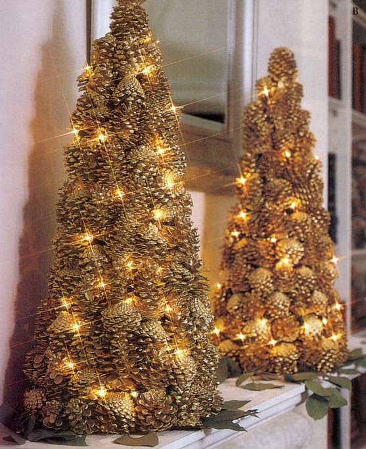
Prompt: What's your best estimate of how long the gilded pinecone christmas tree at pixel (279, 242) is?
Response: The span of the gilded pinecone christmas tree at pixel (279, 242) along its longest direction is 60 cm.

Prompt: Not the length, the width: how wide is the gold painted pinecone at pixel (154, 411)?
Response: The physical width of the gold painted pinecone at pixel (154, 411) comes out to 6 cm.

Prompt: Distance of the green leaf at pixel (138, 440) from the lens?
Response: The estimated depth of the green leaf at pixel (138, 440) from the camera is 122 cm.

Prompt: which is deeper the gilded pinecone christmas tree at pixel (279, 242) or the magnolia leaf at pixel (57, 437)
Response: From the camera's viewpoint, the farther of the gilded pinecone christmas tree at pixel (279, 242) and the magnolia leaf at pixel (57, 437) is the gilded pinecone christmas tree.

